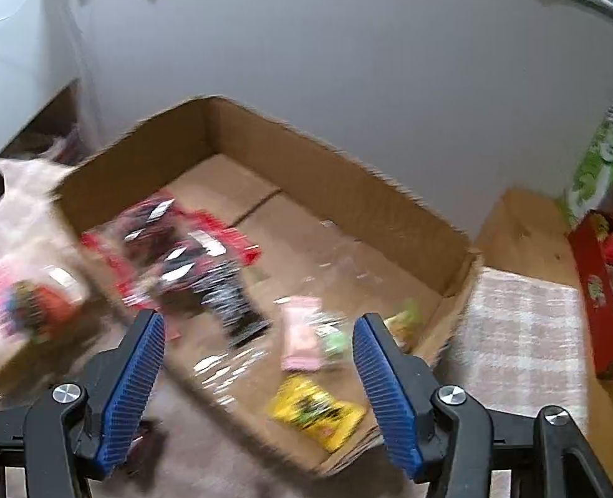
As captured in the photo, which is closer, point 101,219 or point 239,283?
point 239,283

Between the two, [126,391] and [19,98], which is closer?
[126,391]

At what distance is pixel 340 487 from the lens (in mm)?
193

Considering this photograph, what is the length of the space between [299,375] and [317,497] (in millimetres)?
77

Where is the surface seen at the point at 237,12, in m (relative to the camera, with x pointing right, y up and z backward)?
(-0.104, 0.393, -0.546)

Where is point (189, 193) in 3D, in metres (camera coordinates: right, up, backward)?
(-0.097, 0.046, -0.309)

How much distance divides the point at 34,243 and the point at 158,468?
0.18m

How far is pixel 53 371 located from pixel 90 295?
0.205 ft

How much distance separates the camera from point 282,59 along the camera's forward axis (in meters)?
0.61

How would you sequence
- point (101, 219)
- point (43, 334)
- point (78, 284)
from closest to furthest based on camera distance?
point (43, 334), point (78, 284), point (101, 219)

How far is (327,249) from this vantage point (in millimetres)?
288

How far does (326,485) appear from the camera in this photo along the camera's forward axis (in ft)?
0.63

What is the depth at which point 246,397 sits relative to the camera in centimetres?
21.7

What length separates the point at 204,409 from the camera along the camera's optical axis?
21.5 cm

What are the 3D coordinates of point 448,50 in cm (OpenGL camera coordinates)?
(24.1, 31.4, -53.8)

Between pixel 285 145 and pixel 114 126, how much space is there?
69.2cm

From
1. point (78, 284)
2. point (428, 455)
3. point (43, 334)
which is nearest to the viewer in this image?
point (428, 455)

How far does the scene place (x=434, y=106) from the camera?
626 millimetres

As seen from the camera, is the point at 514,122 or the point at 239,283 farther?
the point at 514,122

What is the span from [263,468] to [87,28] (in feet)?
2.65

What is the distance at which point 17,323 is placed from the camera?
0.19 meters

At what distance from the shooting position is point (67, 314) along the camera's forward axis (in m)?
0.21

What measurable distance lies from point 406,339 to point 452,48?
0.52 m
